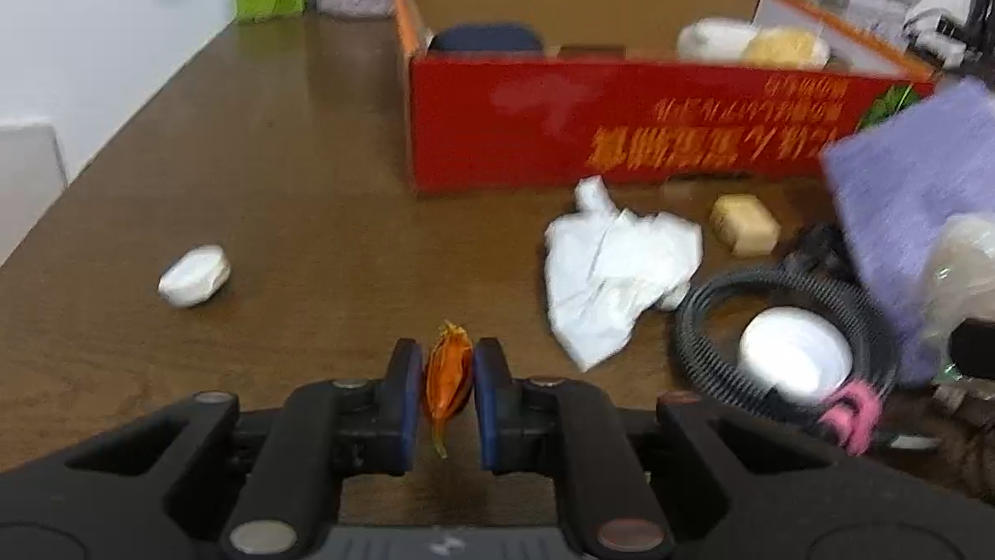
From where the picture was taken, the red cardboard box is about twelve inches away.
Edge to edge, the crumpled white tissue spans two inches.
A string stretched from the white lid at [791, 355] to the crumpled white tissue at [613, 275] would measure three inches.
